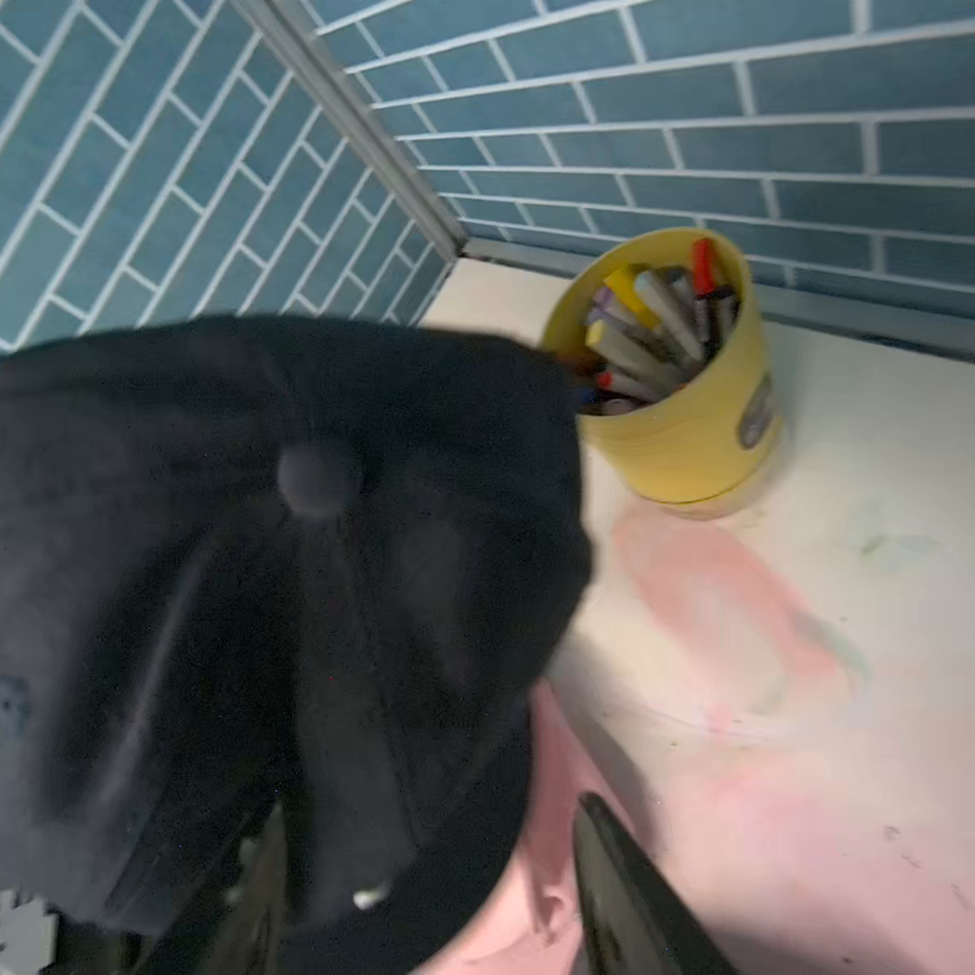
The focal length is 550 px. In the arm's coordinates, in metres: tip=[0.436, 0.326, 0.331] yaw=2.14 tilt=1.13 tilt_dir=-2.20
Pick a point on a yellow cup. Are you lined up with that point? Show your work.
Yellow cup: pixel (691, 444)
Spot straight below the gripper: (758, 848)
Gap right in the image ≈ 0.036 m, after correcting for the viewing angle (in raw pixels, the point is left of the landing spot)
Gap up in the image ≈ 0.180 m
Image right, in the arm's axes = (cos(yaw), sin(yaw)) = (cos(2.14), sin(2.14)) = (-0.539, 0.842)
Image up, in the arm's axes = (-sin(yaw), cos(yaw)) = (-0.842, -0.539)
Move = gap right · image right + gap up · image up = 0.036 · (-0.539, 0.842) + 0.180 · (-0.842, -0.539) = (-0.171, -0.067) m
Goal = tip + move = (0.436, 0.326) + (-0.171, -0.067) = (0.265, 0.259) m
Length of the move = √((-0.171)² + (-0.067)²) = 0.184 m
Lined up (within 0.02 m)? 0.184 ≥ 0.02, so no
